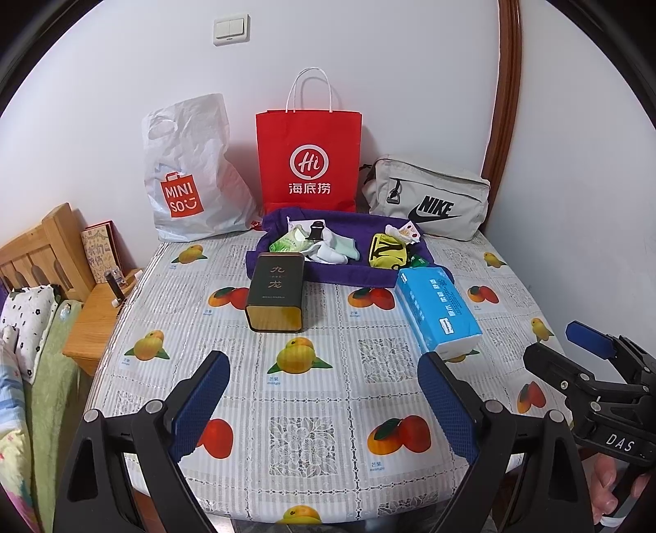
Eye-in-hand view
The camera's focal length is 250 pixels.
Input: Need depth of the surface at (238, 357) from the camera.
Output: 33.9 centimeters
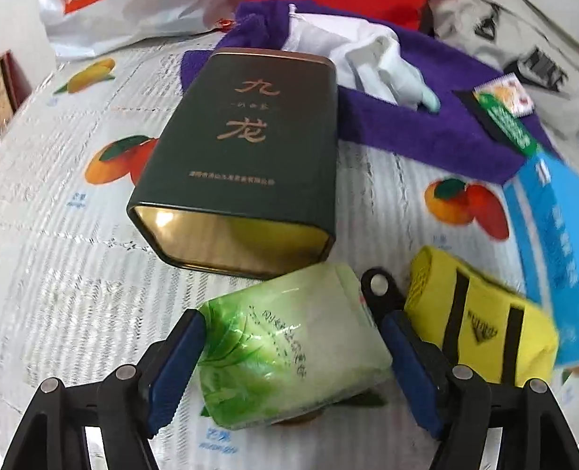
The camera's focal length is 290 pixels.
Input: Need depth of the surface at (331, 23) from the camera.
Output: 22.1 centimeters
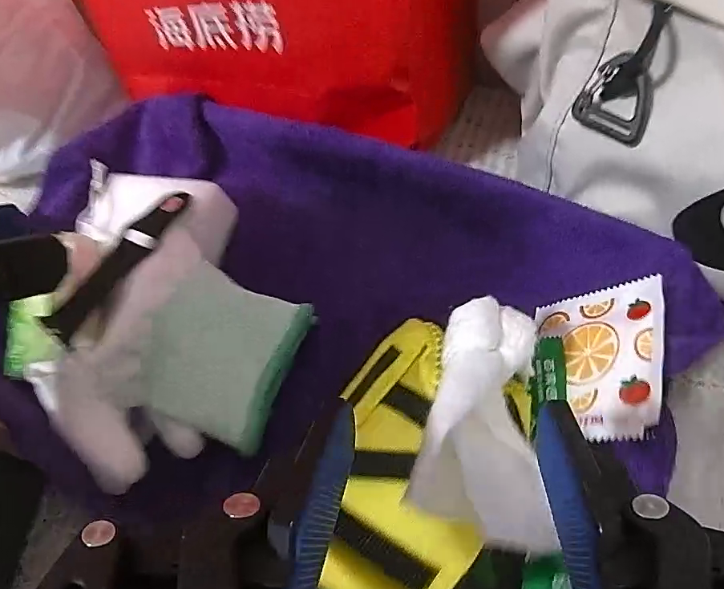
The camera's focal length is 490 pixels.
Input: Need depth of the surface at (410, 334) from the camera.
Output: 18.5 centimeters
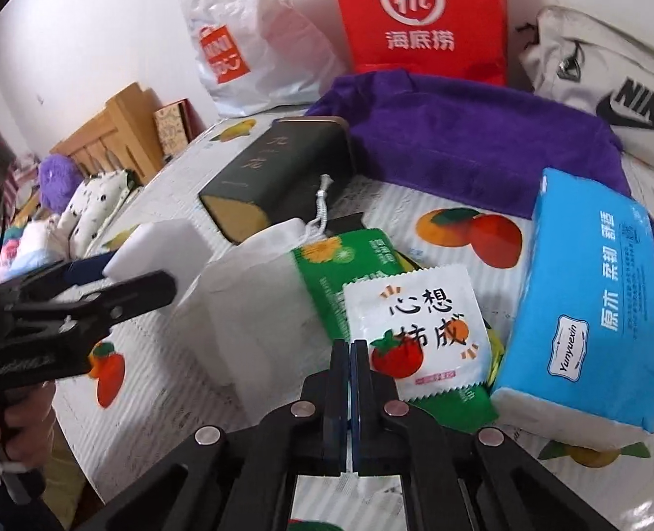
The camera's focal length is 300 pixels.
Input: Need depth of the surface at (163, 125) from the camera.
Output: 76.3 centimeters
